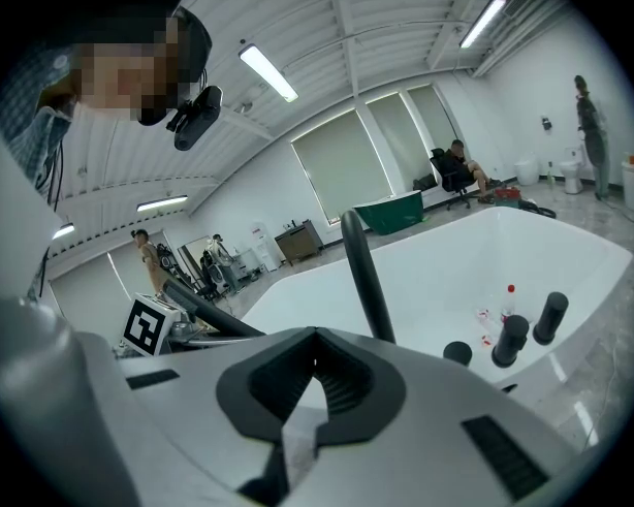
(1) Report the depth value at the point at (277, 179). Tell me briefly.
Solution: About 3.41 m from the camera.
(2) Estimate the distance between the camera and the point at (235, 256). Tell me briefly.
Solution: Depth: 3.95 m.
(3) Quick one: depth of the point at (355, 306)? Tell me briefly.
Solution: Approximately 0.89 m.
